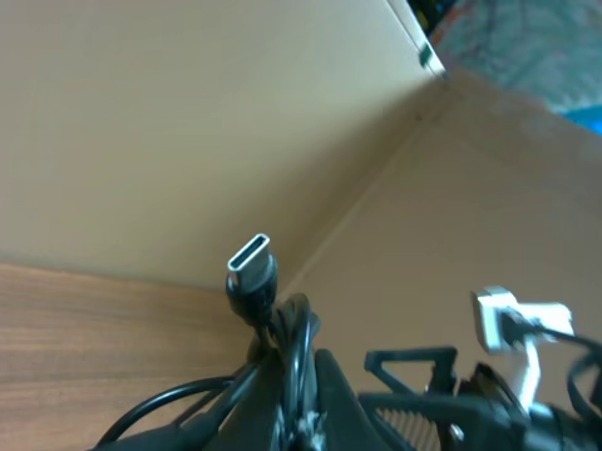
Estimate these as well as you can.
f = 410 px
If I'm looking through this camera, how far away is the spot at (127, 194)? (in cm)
72.0 centimeters
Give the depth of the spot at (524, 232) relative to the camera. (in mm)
827 millimeters
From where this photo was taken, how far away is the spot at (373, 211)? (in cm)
106.8 centimeters
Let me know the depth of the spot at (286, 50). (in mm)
714 millimeters
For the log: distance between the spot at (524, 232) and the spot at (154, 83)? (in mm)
751 millimeters
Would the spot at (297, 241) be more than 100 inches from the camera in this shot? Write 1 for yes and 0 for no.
0
